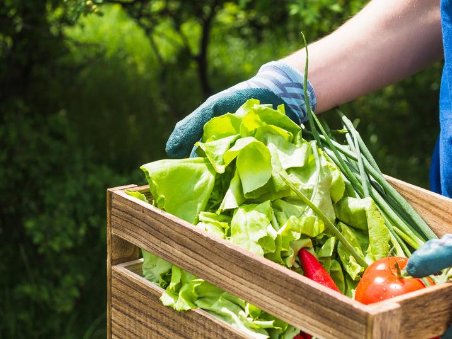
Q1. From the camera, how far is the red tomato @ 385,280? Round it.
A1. ~1.3 meters

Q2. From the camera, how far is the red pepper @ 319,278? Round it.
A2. ~1.3 meters

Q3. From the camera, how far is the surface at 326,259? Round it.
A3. ~1.4 meters

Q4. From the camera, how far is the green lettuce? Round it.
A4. ~1.4 meters

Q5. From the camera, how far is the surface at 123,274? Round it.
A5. ~1.4 meters

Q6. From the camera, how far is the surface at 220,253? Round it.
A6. ~1.3 meters

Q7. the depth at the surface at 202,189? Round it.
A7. ~1.4 meters

